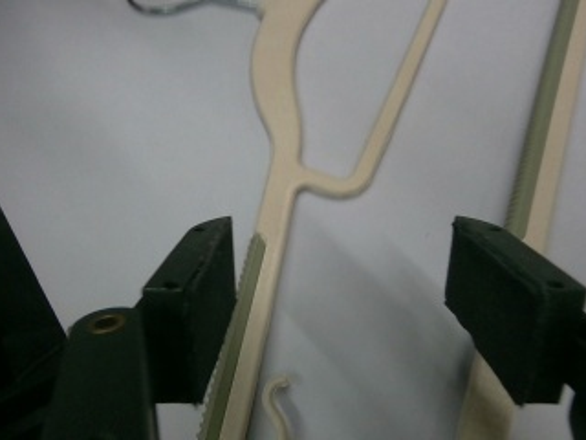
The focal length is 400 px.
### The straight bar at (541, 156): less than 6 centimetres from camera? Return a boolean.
False

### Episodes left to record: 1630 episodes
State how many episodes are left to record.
There are 1630 episodes left to record.

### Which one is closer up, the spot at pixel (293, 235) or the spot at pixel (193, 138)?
The spot at pixel (293, 235)

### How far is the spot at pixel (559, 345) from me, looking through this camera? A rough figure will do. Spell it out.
Six centimetres

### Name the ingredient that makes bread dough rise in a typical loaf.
yeast

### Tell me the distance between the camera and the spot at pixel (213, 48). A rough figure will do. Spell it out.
Eighteen centimetres

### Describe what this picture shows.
Two black gripper fingers are positioned over beige hanger parts with grey-green ridged strips, lying on a pale surface.

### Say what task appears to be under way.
picking up a hanger

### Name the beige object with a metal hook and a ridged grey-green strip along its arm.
a clothes hanger

